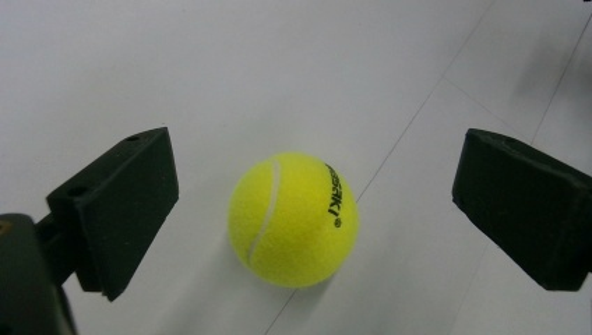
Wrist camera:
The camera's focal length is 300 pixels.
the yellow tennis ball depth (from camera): 12.5 centimeters
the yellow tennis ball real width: 6.0 centimeters
